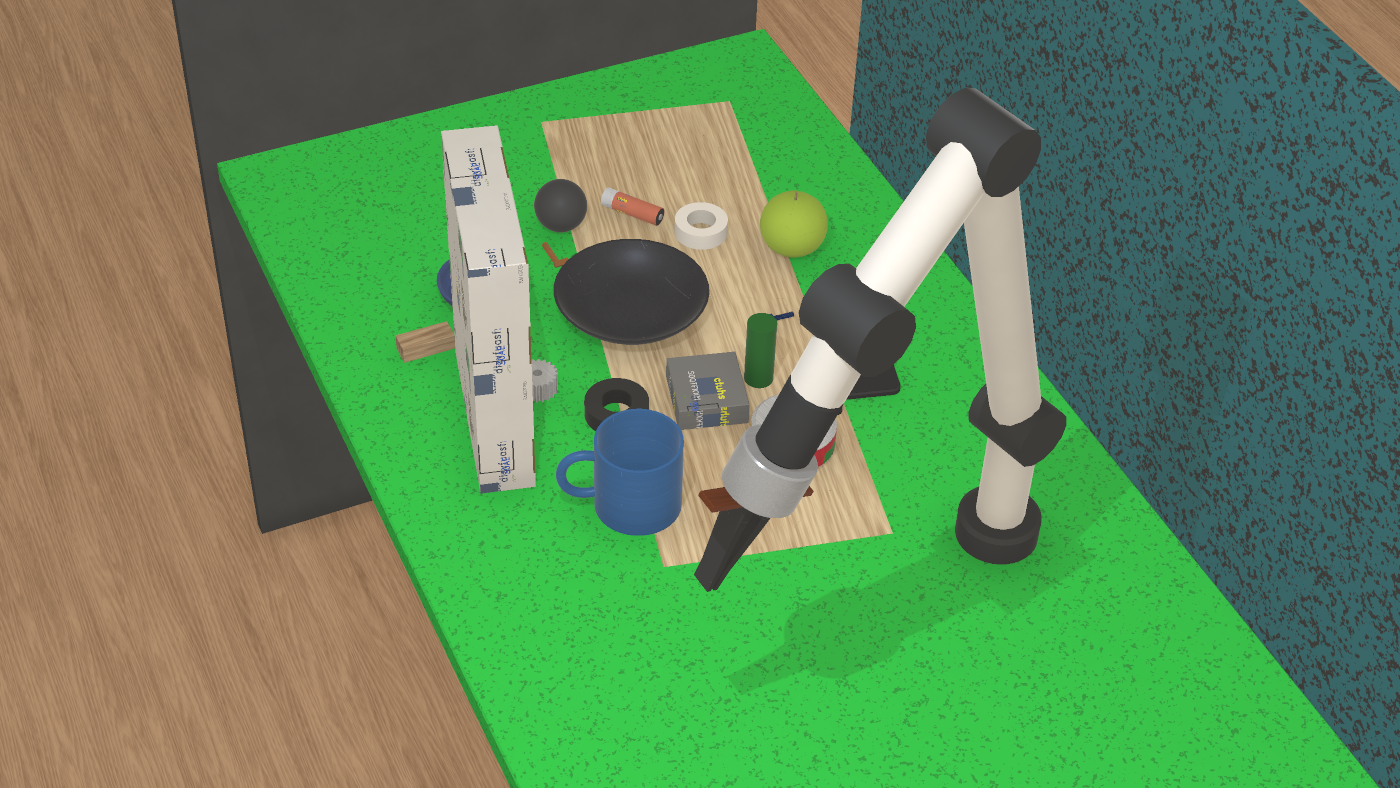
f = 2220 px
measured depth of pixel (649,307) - 2.35 meters
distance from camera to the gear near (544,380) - 2.24 meters
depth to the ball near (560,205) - 2.40 meters
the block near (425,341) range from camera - 2.28 meters
